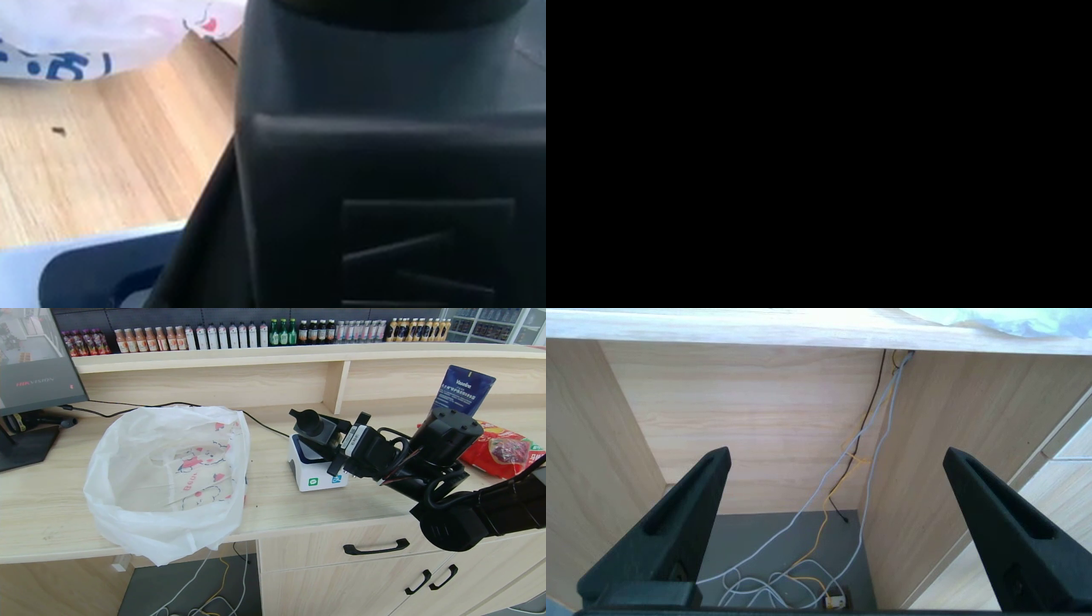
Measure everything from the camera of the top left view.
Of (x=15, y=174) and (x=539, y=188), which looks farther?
(x=15, y=174)

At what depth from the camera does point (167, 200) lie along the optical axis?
0.275 m

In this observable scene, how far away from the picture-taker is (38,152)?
0.228 metres

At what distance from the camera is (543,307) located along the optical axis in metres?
0.062

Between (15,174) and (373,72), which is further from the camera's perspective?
(15,174)

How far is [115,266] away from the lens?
126 mm

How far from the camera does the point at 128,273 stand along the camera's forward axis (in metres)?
0.128

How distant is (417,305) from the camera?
63mm

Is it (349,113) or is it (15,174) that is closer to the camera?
(349,113)

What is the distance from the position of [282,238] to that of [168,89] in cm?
29.7

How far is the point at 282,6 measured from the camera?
0.216 feet

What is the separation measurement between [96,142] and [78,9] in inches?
2.65

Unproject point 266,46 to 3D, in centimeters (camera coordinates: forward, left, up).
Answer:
(6.2, 0.0, 1.1)

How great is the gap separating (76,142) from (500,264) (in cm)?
21.7

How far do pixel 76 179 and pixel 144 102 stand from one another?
8.9 centimetres

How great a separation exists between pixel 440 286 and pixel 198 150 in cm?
27.5

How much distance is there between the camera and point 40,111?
0.244m

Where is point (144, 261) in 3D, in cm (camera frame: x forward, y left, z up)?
(13.3, 2.7, -2.3)

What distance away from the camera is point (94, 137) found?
0.263 metres

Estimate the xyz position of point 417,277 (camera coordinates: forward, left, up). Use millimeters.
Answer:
(61, -15, -13)

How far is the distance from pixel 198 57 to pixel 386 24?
0.364 m
